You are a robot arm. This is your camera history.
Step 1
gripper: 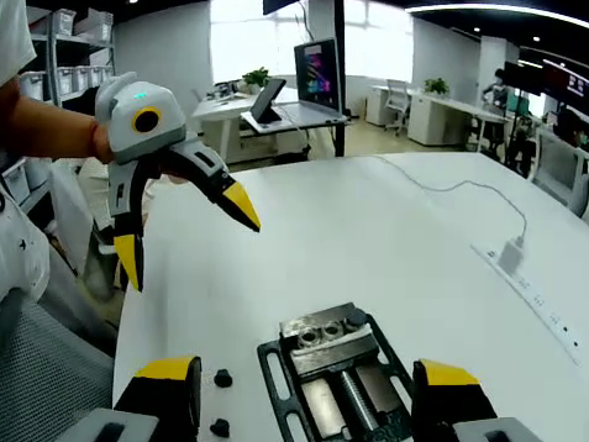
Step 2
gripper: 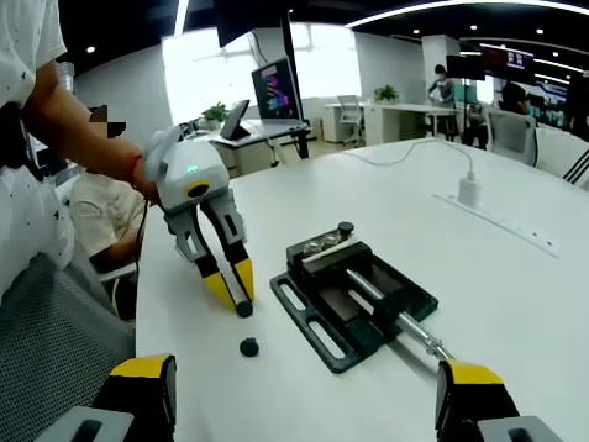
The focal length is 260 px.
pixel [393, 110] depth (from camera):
327.1 cm.
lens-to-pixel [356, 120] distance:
382.0 cm.
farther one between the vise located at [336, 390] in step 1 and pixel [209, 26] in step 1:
Pixel [209, 26] in step 1.
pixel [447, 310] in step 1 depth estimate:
28.1 cm.
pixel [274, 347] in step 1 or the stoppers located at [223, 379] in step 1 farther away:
Pixel [274, 347] in step 1.
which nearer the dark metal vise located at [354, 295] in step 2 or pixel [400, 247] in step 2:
The dark metal vise located at [354, 295] in step 2.
